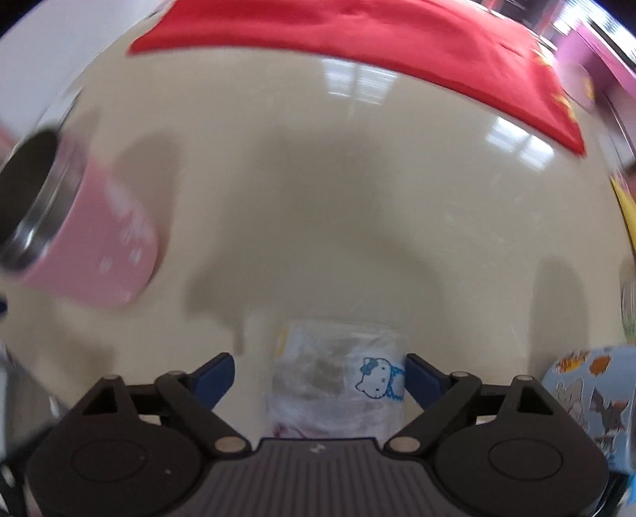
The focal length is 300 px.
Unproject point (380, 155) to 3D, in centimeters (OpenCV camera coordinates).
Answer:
(5.1, -8.5, 23.1)

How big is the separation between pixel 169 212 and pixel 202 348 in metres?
0.11

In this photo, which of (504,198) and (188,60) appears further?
(188,60)

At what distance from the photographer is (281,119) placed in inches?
9.59

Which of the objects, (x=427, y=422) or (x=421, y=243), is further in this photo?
(x=421, y=243)

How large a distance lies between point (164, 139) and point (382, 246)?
0.22 meters

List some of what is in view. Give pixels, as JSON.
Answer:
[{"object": "blue cartoon cup", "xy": [589, 403]}, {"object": "clear plastic cup", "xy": [337, 379]}]

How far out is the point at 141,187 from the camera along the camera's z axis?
0.725 feet

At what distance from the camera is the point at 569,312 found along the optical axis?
0.621ft

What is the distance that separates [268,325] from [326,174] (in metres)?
0.12

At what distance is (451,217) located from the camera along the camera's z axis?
0.702 ft

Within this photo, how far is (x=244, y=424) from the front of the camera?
16.3cm

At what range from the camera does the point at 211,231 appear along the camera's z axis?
0.21 meters

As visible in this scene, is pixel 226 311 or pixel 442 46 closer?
pixel 226 311

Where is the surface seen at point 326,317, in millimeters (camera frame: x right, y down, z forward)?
(5, 37, 187)

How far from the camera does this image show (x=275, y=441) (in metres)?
0.05

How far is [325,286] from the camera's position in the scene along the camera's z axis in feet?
0.64

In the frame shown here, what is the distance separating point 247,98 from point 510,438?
307mm
